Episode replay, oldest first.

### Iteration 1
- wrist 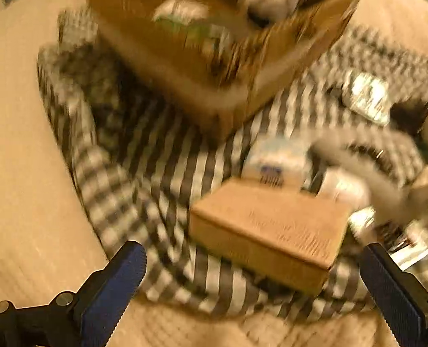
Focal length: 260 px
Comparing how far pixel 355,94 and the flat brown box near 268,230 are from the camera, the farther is pixel 355,94.
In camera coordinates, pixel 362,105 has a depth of 10.9 inches.

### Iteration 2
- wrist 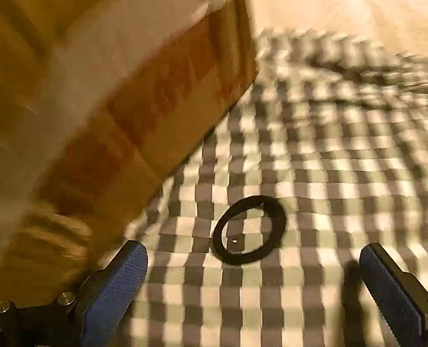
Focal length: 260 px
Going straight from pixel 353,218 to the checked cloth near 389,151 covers 2.3 inches.
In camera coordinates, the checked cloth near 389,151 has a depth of 5.4 inches.
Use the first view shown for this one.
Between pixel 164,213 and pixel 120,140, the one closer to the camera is pixel 164,213.
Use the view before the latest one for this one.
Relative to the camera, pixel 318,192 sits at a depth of 7.8 inches.
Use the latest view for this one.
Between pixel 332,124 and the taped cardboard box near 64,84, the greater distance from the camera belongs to pixel 332,124.
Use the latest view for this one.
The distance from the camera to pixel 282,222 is 4.7 inches.
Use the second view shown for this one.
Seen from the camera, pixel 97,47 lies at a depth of 2.9 inches.
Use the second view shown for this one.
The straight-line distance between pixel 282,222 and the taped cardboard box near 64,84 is 4.3 inches.
